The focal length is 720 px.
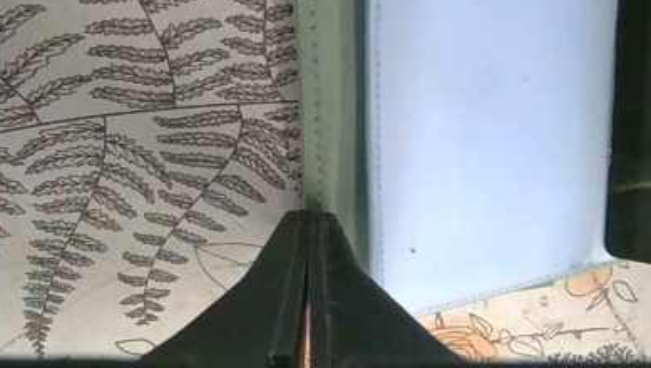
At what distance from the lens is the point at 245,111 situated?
0.138 meters

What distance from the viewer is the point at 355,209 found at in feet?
0.494

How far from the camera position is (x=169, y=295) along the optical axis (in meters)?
0.154

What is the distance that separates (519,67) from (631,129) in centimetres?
3.0

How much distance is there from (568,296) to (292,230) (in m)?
0.086

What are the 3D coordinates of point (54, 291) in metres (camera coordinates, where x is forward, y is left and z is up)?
(0.148, 0.055, -0.022)

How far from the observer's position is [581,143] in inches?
6.02

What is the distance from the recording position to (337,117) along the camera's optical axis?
141mm

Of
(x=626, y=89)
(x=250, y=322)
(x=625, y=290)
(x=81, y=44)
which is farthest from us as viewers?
(x=625, y=290)

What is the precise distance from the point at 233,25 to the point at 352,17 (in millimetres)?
22

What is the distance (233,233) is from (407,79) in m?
0.048

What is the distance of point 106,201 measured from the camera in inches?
5.54

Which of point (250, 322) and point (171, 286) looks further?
point (171, 286)

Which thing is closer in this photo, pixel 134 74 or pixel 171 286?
pixel 134 74

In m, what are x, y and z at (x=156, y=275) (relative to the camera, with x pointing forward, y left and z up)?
(0.151, 0.035, -0.019)

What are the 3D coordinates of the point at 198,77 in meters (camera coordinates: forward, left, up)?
(0.133, 0.024, 0.020)

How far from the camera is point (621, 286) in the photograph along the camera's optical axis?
18.5 cm

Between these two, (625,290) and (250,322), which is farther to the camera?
(625,290)

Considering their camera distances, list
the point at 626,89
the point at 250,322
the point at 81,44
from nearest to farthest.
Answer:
the point at 250,322 < the point at 81,44 < the point at 626,89

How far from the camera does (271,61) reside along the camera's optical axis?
13.5cm

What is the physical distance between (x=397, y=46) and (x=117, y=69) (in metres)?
0.051

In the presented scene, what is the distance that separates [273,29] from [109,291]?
65mm

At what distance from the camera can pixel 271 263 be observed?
11.3cm
